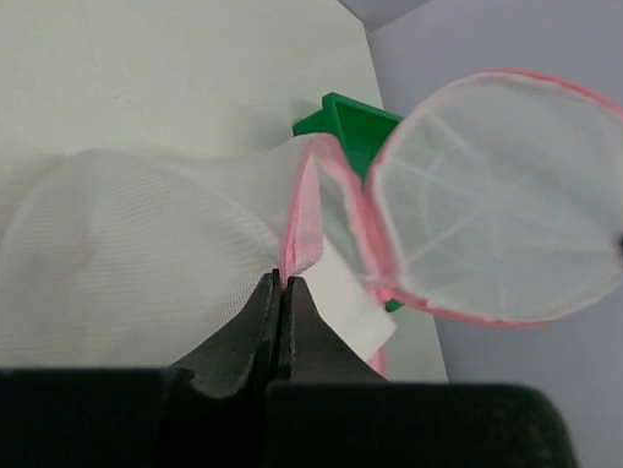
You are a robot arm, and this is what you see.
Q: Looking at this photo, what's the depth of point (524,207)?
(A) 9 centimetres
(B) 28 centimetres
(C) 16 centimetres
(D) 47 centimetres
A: (B) 28 centimetres
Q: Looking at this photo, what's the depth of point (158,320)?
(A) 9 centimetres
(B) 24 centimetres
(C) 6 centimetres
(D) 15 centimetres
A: (B) 24 centimetres
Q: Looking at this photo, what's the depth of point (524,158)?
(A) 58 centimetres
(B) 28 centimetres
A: (B) 28 centimetres
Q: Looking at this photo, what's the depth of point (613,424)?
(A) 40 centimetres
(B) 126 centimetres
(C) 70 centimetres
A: (C) 70 centimetres
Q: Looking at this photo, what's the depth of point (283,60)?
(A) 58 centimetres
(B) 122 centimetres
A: (A) 58 centimetres
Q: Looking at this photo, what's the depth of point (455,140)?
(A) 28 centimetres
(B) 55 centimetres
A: (A) 28 centimetres
